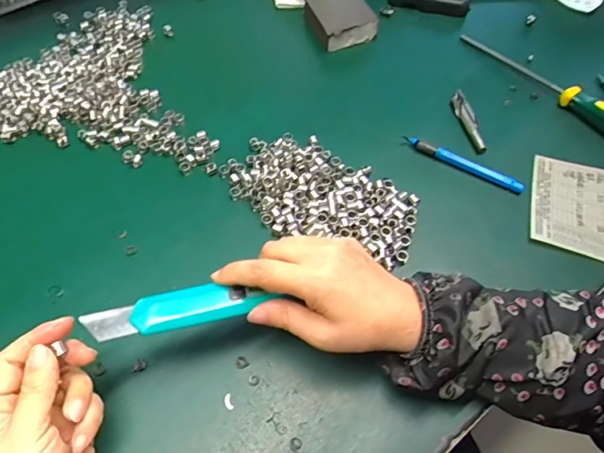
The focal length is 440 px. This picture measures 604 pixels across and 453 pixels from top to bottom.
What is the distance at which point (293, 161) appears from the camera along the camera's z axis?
42.8 centimetres

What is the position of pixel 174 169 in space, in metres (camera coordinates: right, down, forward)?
(-0.125, -0.056, 0.438)

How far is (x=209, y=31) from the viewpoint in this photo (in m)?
0.575

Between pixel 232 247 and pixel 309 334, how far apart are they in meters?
0.139

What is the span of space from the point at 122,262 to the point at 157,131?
0.486ft

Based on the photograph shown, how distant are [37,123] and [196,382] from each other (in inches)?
12.70

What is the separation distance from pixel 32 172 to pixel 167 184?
0.130 metres

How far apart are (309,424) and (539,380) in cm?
15.9

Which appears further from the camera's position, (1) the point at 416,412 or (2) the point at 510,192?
(2) the point at 510,192

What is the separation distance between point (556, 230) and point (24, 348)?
0.428 meters

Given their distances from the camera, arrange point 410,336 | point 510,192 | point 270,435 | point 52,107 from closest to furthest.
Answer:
point 410,336, point 270,435, point 510,192, point 52,107

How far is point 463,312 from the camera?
0.283m

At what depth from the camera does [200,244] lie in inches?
15.61

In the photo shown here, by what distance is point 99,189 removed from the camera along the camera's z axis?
423 millimetres

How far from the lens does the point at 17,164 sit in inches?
17.24

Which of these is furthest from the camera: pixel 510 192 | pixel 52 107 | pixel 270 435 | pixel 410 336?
pixel 52 107

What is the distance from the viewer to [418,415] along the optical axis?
0.320m

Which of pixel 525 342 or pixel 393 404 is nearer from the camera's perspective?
pixel 525 342

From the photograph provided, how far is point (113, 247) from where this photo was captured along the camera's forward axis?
393 mm

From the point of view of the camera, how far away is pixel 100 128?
0.462 m

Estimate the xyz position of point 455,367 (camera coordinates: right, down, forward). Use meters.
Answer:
(0.097, 0.089, 0.275)

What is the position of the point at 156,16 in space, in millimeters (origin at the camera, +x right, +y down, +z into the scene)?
(-184, -266, 567)

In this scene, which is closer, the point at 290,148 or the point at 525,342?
the point at 525,342
